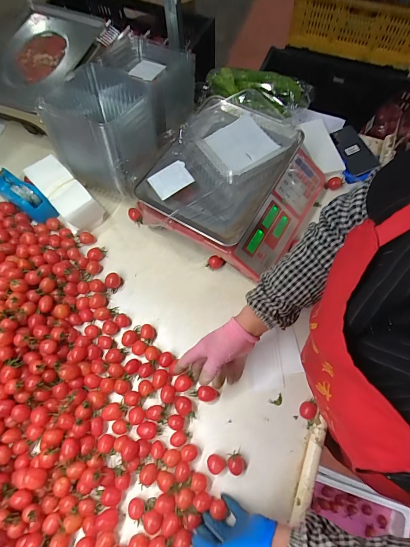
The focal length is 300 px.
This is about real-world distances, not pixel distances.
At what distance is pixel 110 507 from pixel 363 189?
0.626 meters

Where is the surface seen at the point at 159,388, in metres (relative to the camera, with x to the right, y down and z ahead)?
(-0.088, 0.222, 0.558)

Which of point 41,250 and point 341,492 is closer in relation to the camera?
point 41,250

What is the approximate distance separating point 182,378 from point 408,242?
437 mm

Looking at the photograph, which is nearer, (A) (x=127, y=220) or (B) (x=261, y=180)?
(B) (x=261, y=180)

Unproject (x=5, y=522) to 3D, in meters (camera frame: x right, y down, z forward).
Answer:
(-0.313, 0.391, 0.446)

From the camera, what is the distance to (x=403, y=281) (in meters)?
0.238

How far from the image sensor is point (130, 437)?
0.528 meters

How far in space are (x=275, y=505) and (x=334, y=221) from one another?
47.7cm

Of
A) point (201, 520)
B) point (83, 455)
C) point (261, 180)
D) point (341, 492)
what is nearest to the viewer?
point (201, 520)

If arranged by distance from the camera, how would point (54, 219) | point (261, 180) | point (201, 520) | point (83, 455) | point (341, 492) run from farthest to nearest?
point (341, 492) > point (54, 219) > point (261, 180) > point (83, 455) > point (201, 520)

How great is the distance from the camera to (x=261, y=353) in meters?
0.586

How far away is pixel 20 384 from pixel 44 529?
0.239 meters

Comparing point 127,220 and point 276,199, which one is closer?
point 276,199

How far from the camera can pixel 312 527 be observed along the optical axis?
357 millimetres

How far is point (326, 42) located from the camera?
133.2 cm

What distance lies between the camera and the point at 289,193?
659 millimetres

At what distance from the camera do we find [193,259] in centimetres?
67.8

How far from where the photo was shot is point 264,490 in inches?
19.29

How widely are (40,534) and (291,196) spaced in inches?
30.29

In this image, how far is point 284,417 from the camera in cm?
53.5

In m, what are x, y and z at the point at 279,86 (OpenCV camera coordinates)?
(0.171, -0.425, 0.715)

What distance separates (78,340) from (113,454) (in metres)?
0.224
